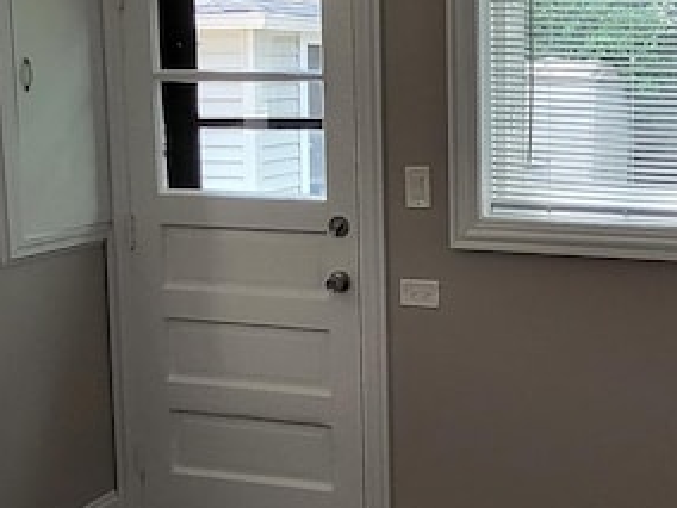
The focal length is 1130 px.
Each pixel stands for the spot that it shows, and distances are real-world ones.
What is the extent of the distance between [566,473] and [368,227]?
98 centimetres

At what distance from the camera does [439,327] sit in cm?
352

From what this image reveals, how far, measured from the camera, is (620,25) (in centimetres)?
316

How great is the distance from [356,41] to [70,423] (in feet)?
5.17

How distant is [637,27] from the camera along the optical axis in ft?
10.3

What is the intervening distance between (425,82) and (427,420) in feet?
3.51

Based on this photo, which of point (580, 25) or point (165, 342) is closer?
point (580, 25)

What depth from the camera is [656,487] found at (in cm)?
331

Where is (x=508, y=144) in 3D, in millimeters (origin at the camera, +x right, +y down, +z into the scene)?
(516, -333, 3372)

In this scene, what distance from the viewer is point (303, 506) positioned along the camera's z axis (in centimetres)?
383

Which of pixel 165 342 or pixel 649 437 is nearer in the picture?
pixel 649 437

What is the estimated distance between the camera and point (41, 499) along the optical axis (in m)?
3.77

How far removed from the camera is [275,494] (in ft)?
12.7

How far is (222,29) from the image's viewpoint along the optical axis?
12.2 ft

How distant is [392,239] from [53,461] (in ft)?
4.31

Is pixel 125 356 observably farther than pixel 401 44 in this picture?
Yes

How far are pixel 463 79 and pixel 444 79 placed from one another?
0.07 metres

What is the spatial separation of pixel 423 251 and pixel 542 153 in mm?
485

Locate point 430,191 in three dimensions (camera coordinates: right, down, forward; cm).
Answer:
(28, -19, 345)

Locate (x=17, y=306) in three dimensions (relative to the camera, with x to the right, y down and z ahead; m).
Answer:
(-0.97, 0.16, 3.62)

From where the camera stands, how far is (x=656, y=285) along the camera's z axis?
3.21 m
